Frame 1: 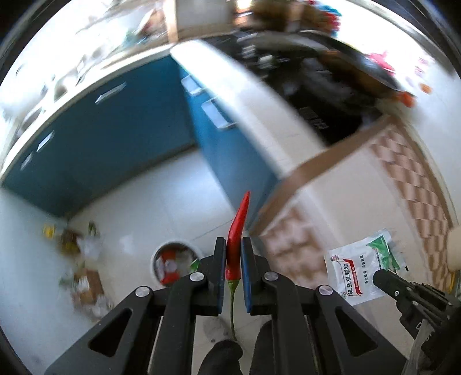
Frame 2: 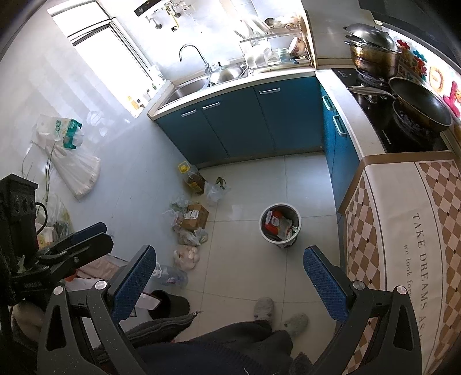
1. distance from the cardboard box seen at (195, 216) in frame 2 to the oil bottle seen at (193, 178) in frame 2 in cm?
33.1cm
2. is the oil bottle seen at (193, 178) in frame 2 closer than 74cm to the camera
No
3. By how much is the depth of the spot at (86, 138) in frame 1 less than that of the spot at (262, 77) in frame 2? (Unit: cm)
27.7cm
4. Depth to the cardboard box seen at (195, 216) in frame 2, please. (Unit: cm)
138.2cm
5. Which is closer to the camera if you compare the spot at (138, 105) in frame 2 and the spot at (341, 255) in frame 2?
The spot at (341, 255) in frame 2
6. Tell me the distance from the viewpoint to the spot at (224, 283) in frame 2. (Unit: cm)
115.9cm
